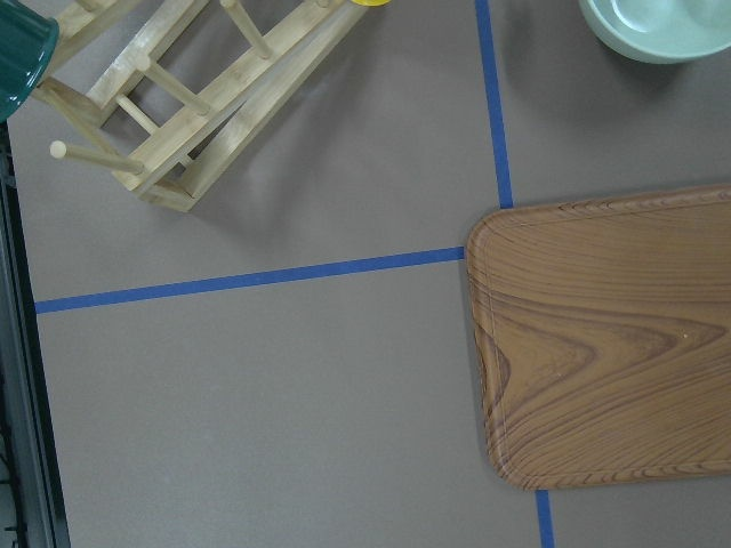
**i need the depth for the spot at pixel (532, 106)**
around 40.7 cm

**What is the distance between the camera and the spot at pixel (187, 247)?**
around 43.1 cm

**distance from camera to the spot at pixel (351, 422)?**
around 42.3 cm

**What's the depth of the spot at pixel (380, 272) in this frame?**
around 41.9 cm

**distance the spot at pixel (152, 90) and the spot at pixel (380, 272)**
around 23.7 cm

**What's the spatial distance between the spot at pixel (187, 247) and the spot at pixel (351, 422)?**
around 19.3 cm

